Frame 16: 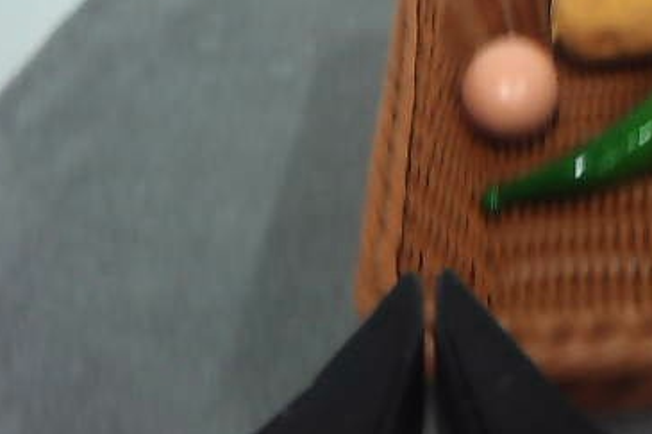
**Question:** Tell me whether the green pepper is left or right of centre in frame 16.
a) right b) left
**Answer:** a

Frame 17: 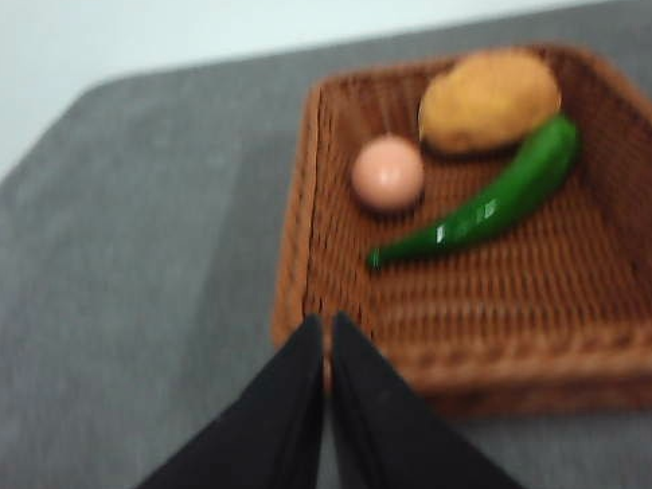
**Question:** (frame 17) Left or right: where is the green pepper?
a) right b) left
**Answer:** a

